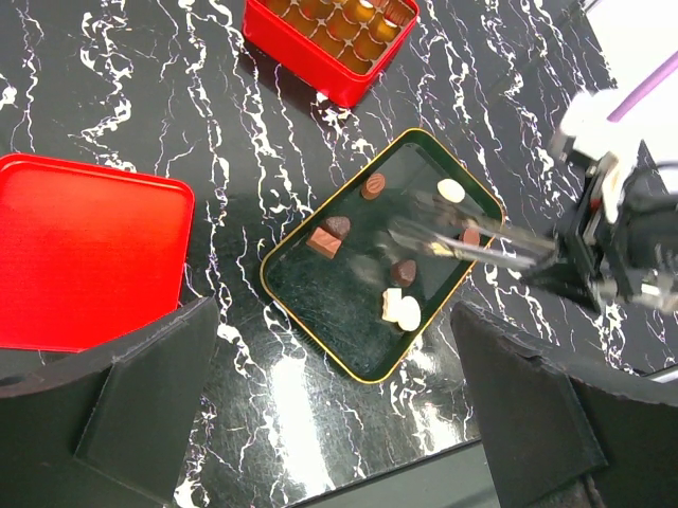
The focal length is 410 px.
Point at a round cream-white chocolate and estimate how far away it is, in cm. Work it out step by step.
Location: (450, 189)
Edges: (439, 182), (463, 198)
Span in the image = √((463 - 439)² + (198 - 182)²) = 29 px
Real span ≈ 4.0 cm
Depth = focal length × real span / span in the image = 410 × 4.0 / 29 = 56.6 cm
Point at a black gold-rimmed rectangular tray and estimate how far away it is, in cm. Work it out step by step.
Location: (331, 296)
Edges: (331, 197), (441, 306)
Span in the image = √((441 - 331)² + (306 - 197)²) = 155 px
Real span ≈ 18.3 cm
Depth = focal length × real span / span in the image = 410 × 18.3 / 155 = 48.4 cm
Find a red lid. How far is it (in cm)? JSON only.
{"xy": [95, 237], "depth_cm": 40.8}
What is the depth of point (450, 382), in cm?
48.4
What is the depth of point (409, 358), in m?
0.48
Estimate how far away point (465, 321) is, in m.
0.14
